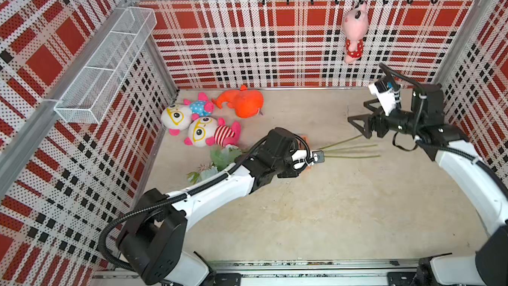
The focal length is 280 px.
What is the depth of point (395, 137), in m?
0.73
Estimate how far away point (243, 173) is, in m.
0.59
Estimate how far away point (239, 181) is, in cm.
56.4
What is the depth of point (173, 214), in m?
0.46
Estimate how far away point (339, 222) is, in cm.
87.6
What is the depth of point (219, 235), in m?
0.85
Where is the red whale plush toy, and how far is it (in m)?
(246, 102), 1.098 m
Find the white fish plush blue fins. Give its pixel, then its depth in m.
(175, 116), 1.046 m
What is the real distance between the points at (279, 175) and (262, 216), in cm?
18.5
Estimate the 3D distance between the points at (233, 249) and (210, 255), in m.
0.07
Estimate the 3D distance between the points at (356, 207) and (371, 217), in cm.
5.7
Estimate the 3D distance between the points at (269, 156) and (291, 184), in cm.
33.3
